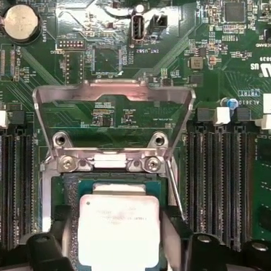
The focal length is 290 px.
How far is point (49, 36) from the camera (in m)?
0.166
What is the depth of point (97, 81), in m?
0.165
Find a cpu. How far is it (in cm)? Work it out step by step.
Position in the image: (118, 228)
Edges: (77, 229), (159, 229)
Size in the image = 159 - 77 = 82 px
Real size ≈ 4.4 cm
Depth = focal length * real size / size in the image = 290 * 4.4 / 82 = 15.6 cm
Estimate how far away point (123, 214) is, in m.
0.154
